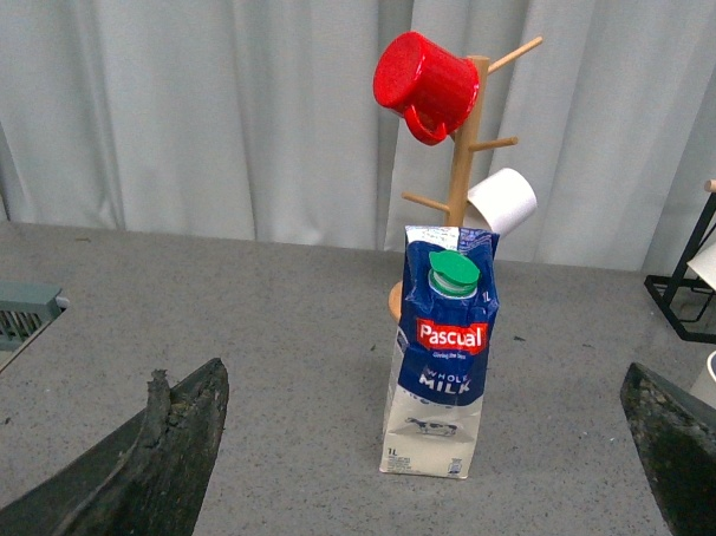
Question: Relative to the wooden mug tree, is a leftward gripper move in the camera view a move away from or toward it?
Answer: away from

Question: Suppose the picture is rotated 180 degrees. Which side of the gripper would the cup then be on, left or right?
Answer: left

